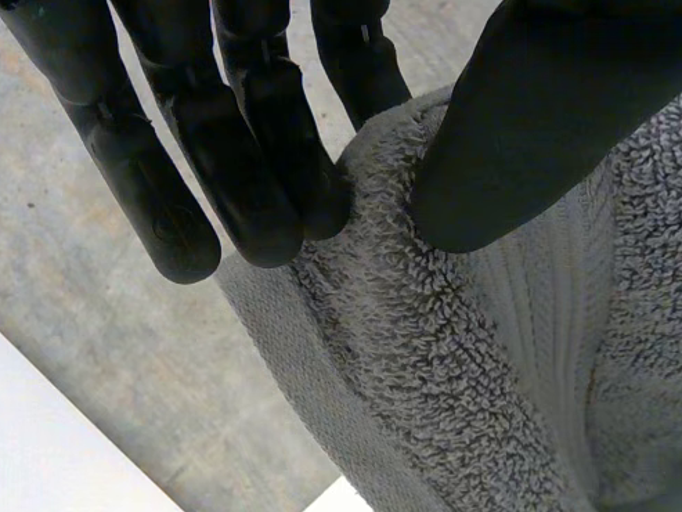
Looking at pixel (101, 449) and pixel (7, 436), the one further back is pixel (101, 449).
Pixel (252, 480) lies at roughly 629 mm from the camera.
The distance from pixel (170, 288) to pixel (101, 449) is 190 mm.
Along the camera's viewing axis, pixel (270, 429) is 629 mm out.
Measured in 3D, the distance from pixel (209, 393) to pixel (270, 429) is 83 mm.
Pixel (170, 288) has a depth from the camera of 611 mm.
